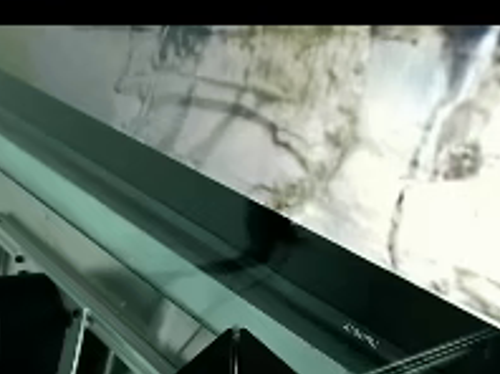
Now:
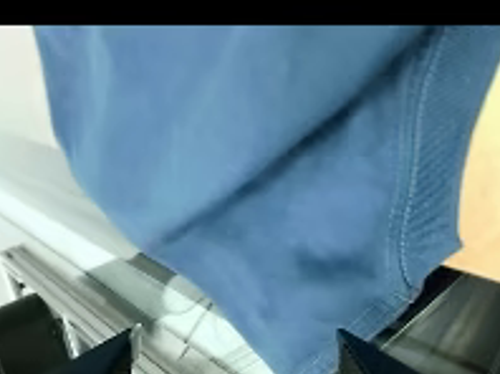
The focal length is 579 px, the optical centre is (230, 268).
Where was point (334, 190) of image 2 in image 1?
out of view
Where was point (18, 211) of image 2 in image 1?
[45, 182]
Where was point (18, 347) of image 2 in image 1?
[21, 326]
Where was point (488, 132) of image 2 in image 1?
out of view
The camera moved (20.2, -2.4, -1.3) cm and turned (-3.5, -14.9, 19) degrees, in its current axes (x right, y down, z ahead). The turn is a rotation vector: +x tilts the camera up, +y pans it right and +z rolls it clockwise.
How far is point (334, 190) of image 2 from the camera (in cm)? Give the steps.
Match in image 1: out of view, so can't triangulate
Estimated depth ≈ 22.2 cm
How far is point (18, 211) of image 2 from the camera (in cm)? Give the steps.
Match in image 1: (45, 182)
Lens distortion: small
Corrected for the turn = (45, 182) rotated by (3.5, 14.9, -19) degrees = (176, 190)
Disparity in x = 176 − 18 = 158 px
Pixels from centre = 176 − 230 = -54 px
Depth = (focal length × move right − pixels from centre × move ahead) ÷ disparity = (579 × 20.2 − (-54) × (-1.3)) ÷ 158 = (11695.8 − 70.2) ÷ 158 = 11625.6 ÷ 158 = 73.6 cm
